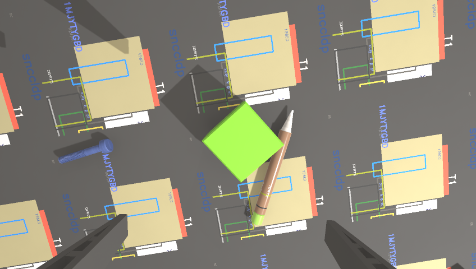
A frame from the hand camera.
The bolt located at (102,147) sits 24.3 centimetres from the camera.
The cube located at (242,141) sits 20.7 centimetres from the camera.
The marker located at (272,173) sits 25.3 centimetres from the camera.
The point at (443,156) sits 26.7 centimetres from the camera.
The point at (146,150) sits 26.0 centimetres from the camera.
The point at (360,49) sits 24.8 centimetres from the camera.
